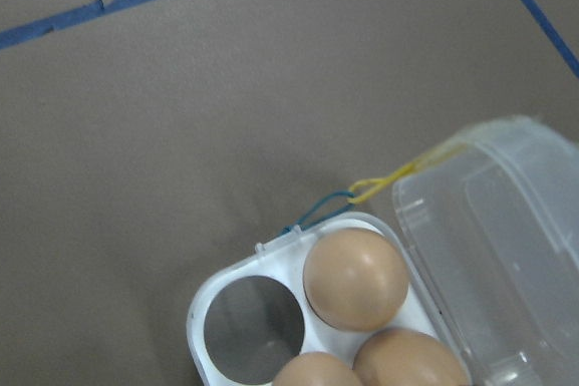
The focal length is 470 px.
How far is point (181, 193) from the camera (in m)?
0.238
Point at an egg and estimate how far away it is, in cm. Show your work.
Location: (355, 273)
Edges: (303, 279), (408, 279)
Apparent size = 408 - 303 = 105 px
Real size ~ 4.4 cm
Distance from the camera = focal length * real size / apparent size = 470 * 4.4 / 105 = 19.7 cm
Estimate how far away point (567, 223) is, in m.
0.125
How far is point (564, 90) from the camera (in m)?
0.311
